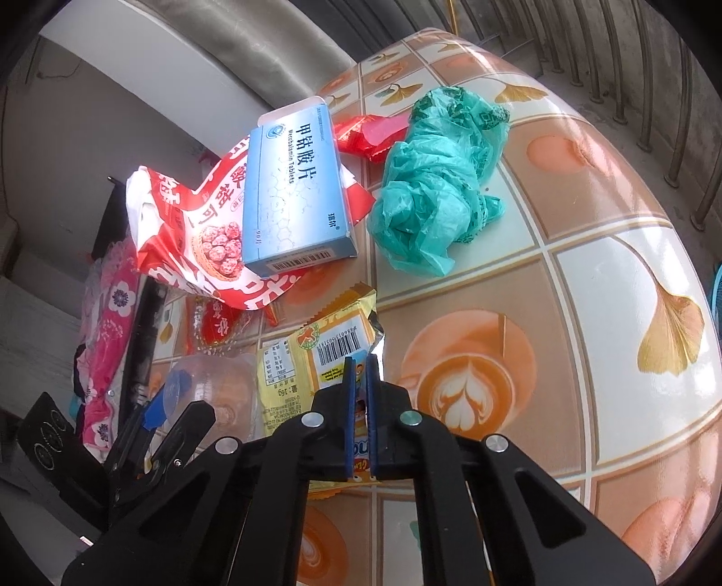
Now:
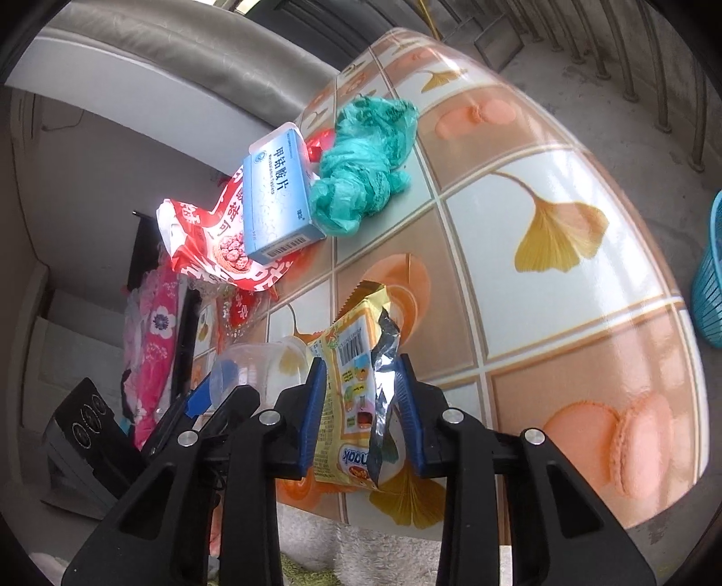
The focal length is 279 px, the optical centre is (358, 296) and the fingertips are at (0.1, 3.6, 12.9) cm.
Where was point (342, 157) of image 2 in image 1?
[436, 158]
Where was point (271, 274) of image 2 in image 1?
[268, 288]
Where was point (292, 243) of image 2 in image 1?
[311, 256]
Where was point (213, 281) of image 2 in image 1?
[191, 291]
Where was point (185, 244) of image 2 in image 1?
[159, 234]
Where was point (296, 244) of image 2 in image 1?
[316, 258]
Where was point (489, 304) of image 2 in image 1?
[607, 403]
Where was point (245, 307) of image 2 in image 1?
[225, 321]
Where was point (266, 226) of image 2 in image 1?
[277, 227]
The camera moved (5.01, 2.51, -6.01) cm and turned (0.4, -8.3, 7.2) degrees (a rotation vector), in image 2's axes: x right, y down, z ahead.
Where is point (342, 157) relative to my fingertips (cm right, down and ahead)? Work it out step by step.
Match in image 1: (436, 158)
Lens distortion: large, but it has little effect on this depth
With the camera's turn undone = (436, 158) rotated by (-0.4, 8.3, -7.2) degrees = (462, 142)
Disparity in x = 462 − 342 = 120 px
Pixels from centre = 462 − 358 = 104 px
Depth = (focal length × move right − pixels from centre × move ahead) / disparity = (279 × 5.01 − 104 × (-6.01)) / 120 = (1397.79 − (-625.04)) / 120 = 2022.83 / 120 = 16.9 cm
Right of the camera ≈ -1.1 cm
Down from the camera ≈ -9.3 cm
From the fingertips = (right, down, depth) − fingertips = (-1.1, -9.3, 16.9) − (0.1, 3.6, 12.9) = (-1.2, -12.9, 4.0) cm
Is that point where the fingertips would close? no
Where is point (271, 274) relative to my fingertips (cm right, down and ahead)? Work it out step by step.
Match in image 1: (268, 288)
Lens distortion: small
With the camera's turn undone = (268, 288) rotated by (-0.4, 8.3, -7.2) degrees = (311, 299)
Disparity in x = 311 − 271 = 40 px
Pixels from centre = 311 − 358 = -47 px
Depth = (focal length × move right − pixels from centre × move ahead) / disparity = (279 × 5.01 − (-47) × (-6.01)) / 40 = (1397.79 − 282.47) / 40 = 1115.32 / 40 = 27.9 cm
Right of the camera ≈ -9.1 cm
Down from the camera ≈ -2.3 cm
From the fingertips = (right, down, depth) − fingertips = (-9.1, -2.3, 27.9) − (0.1, 3.6, 12.9) = (-9.2, -5.9, 15.0) cm
Is that point where the fingertips would close? no
